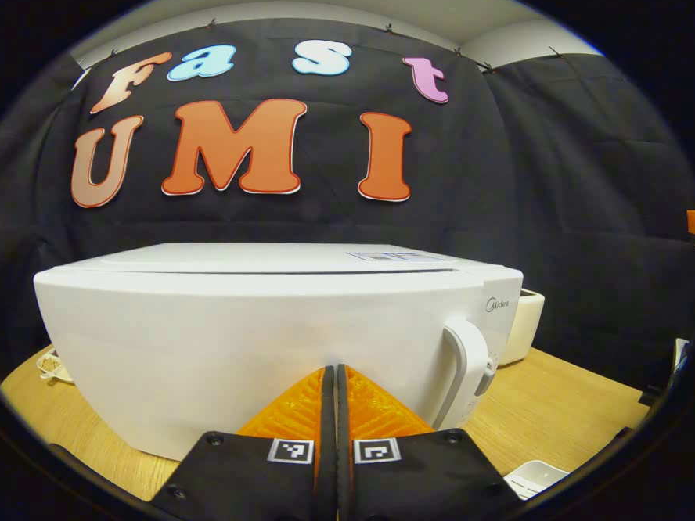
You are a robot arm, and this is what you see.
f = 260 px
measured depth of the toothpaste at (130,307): Not in view
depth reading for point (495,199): 74.3 cm
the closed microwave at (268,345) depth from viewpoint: 12.0 cm
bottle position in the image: Not in view
